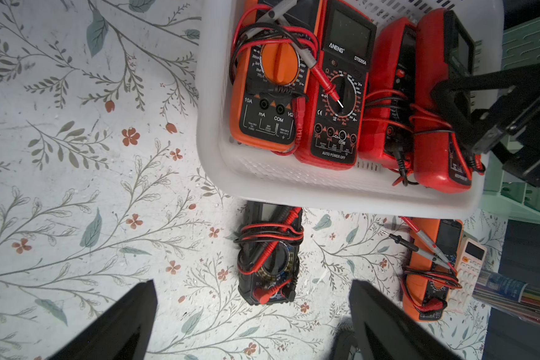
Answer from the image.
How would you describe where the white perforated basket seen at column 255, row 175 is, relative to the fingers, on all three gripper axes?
0.2 inches right / 0.7 inches up / 2.9 inches forward.
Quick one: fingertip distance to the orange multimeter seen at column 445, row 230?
Roughly 16.2 inches.
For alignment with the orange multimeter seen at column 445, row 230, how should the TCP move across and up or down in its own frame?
12.8 inches right / 5.7 inches down.
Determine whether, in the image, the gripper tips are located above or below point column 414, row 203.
Below.
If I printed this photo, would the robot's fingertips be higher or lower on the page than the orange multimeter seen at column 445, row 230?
Lower.
